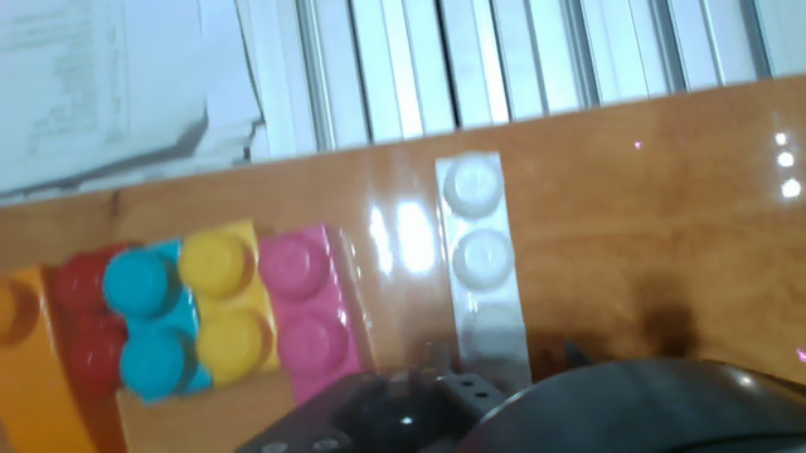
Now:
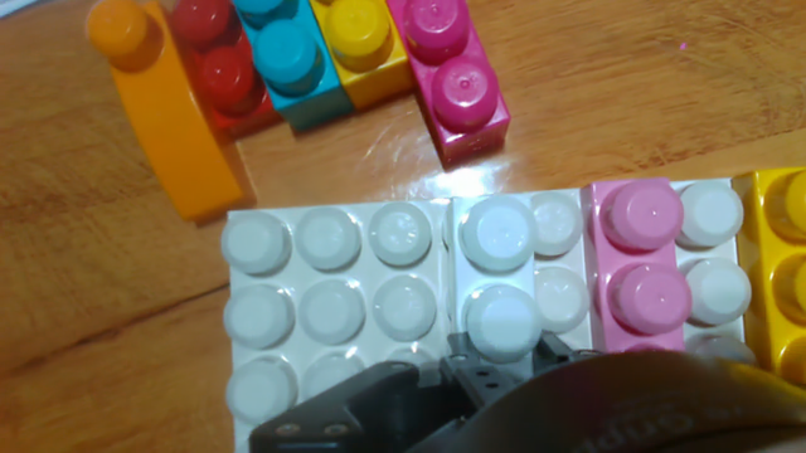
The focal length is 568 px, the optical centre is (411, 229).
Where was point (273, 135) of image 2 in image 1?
hidden
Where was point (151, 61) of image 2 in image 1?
[25, 334]
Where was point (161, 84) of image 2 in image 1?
[32, 355]
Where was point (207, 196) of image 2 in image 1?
out of view
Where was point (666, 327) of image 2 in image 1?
out of view
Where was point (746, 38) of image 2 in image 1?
[631, 338]
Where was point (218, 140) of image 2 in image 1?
[88, 407]
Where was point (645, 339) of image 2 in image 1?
out of view
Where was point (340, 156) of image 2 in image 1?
[221, 412]
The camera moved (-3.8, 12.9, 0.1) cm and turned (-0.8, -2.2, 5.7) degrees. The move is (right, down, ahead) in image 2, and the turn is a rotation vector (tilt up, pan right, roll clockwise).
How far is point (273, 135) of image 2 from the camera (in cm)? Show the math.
Match in image 1: hidden, so can't triangulate
Estimated depth ≈ 28.4 cm
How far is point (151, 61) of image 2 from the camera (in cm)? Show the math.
Match in image 1: (25, 334)
Lens distortion: small
With the camera's turn undone = (25, 334) rotated by (0.8, 2.2, -5.7) degrees = (69, 359)
Parallax in y = 359 - 61 = 298 px
Pixels from centre = 359 - 229 = 130 px
Depth = (focal length * move down - pixels from centre * move ahead) / parallax = (568 * 12.9 - 130 * 0.1) / 298 = (7327.2 - 13) / 298 = 7314.2 / 298 = 24.5 cm
